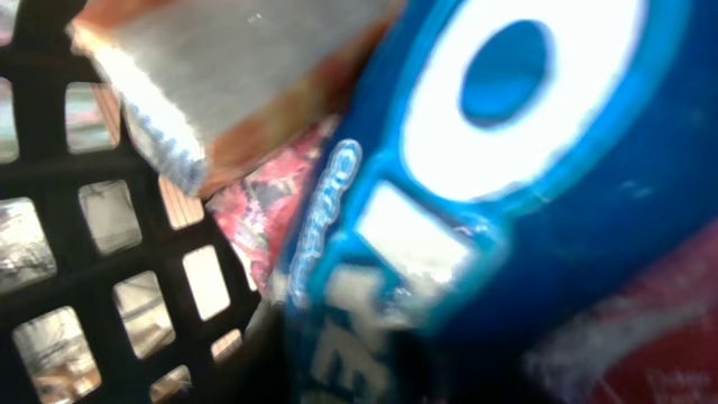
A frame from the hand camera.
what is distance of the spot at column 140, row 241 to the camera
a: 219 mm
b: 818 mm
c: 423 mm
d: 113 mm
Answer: d
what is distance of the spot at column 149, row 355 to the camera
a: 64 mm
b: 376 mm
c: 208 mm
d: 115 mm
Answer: d
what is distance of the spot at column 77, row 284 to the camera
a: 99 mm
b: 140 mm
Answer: a
